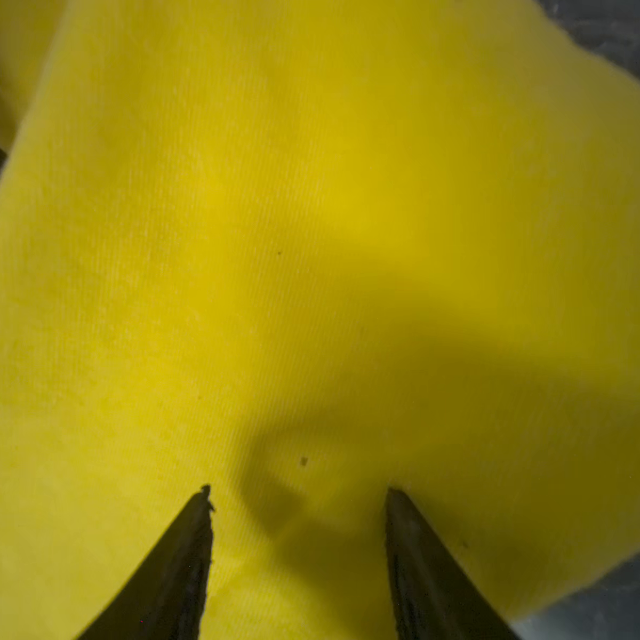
In the image from the wrist camera, what shift lines the gripper up on the trousers located at column 279, row 276? Left: 0.004 m, then up: 0.053 m
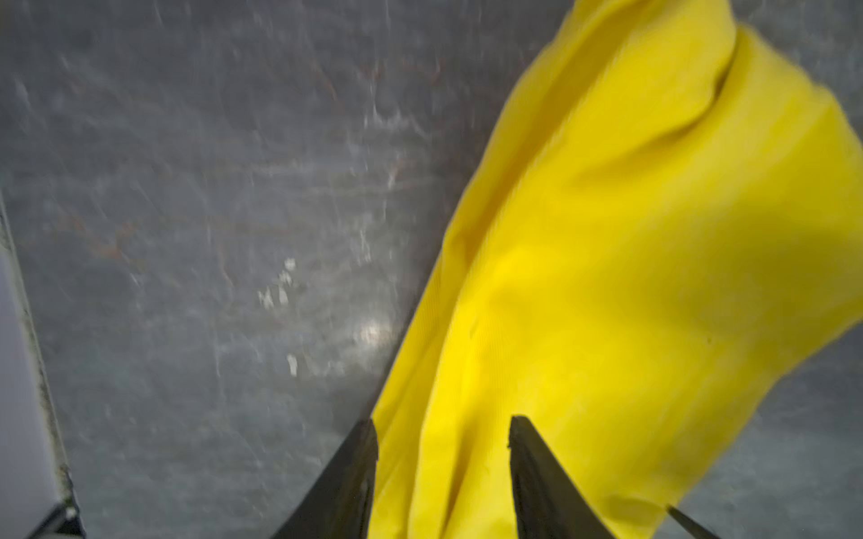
In the image from the wrist camera, what shift lines the gripper up on the yellow cloth located at column 630, row 261? Right: 0.111 m, then up: 0.013 m
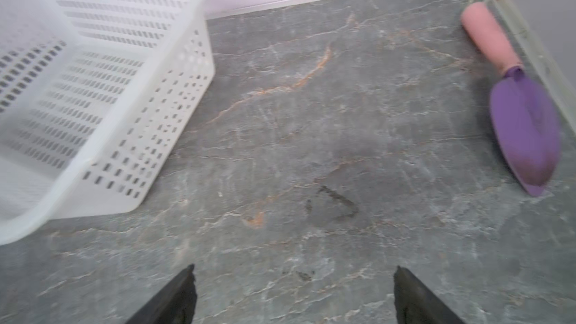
In the image from the wrist camera, what shift lines the gripper up on the pink handle located at column 491, row 34? Right: 0.214 m, then up: 0.086 m
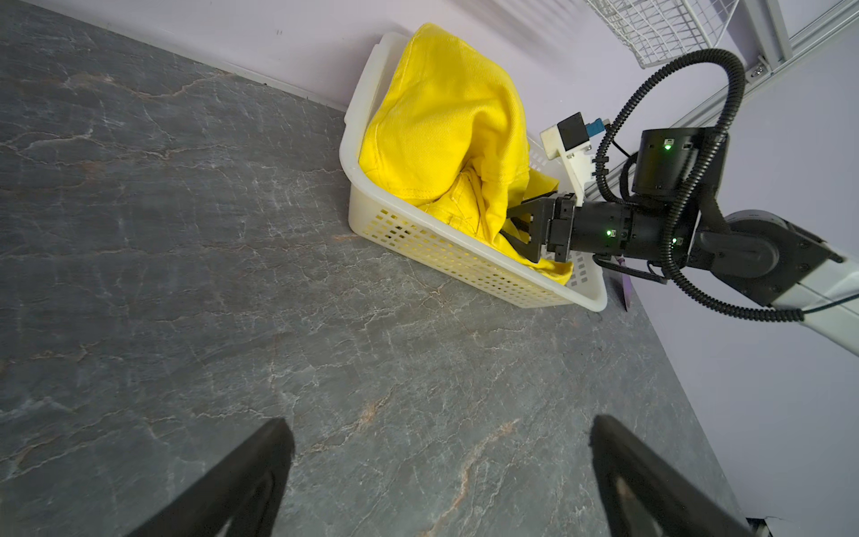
In the image from the wrist camera, what shift lines the gripper up on the trousers located at column 436, row 125? Right: 0.005 m, then up: 0.068 m
